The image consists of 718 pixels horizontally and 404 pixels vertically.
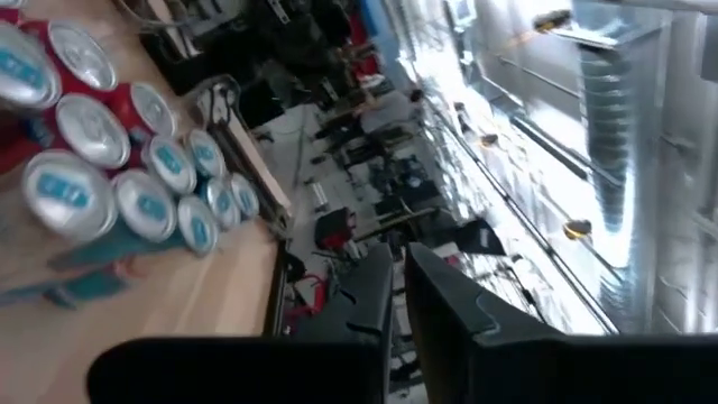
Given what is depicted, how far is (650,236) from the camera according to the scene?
9.791ft

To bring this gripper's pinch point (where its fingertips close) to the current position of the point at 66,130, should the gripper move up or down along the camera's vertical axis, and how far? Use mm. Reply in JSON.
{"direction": "up", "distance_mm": 63}

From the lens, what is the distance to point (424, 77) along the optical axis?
15.504ft

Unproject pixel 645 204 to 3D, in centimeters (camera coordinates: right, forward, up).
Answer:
(230.2, 289.4, -2.5)

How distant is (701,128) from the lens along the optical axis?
2.348 meters

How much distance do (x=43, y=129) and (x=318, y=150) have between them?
462.5 centimetres

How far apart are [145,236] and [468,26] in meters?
4.984

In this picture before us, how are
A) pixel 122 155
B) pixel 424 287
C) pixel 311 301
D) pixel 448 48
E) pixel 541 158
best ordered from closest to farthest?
pixel 424 287
pixel 122 155
pixel 311 301
pixel 541 158
pixel 448 48

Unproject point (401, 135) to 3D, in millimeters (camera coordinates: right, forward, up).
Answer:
(569, 4857, 882)

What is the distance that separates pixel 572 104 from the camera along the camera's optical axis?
3.491m

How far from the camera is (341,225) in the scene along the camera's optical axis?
3993 millimetres

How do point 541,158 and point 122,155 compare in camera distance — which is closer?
point 122,155

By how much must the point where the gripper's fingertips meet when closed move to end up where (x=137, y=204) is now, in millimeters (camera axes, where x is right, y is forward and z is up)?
(-162, 139, 16)

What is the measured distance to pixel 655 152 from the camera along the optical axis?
2745 millimetres

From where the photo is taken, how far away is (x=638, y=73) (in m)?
2.514

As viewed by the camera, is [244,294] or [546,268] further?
[546,268]

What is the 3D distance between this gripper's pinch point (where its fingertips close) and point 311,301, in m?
2.653

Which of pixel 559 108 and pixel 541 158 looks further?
pixel 541 158

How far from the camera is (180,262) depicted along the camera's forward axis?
1.534 feet

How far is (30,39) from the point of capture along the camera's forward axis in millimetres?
243

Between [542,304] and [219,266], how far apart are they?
14.268 ft

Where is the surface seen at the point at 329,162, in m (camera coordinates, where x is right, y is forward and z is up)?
(-0.380, 4.811, 0.519)

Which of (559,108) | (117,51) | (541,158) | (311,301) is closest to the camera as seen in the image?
(117,51)

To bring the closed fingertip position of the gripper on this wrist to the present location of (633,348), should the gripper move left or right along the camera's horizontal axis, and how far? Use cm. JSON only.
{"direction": "right", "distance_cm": 1.6}

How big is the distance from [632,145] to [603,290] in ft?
5.138

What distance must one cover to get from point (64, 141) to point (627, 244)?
3862mm

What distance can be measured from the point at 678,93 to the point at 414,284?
3.237 m
